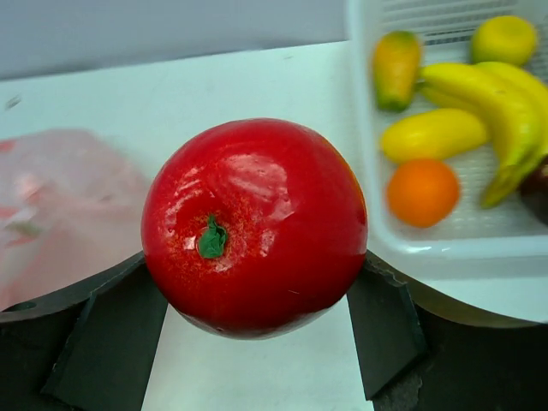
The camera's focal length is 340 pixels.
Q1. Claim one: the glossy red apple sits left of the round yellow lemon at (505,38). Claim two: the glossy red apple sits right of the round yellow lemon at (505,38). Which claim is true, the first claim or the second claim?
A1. The first claim

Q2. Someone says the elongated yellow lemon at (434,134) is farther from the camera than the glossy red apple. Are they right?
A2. Yes

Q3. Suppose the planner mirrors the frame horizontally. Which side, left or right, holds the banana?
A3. Left

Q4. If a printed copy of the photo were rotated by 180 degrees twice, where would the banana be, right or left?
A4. Right

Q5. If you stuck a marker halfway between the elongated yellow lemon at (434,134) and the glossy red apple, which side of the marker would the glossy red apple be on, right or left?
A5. Left

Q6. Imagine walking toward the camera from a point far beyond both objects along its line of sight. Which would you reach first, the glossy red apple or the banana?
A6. The banana

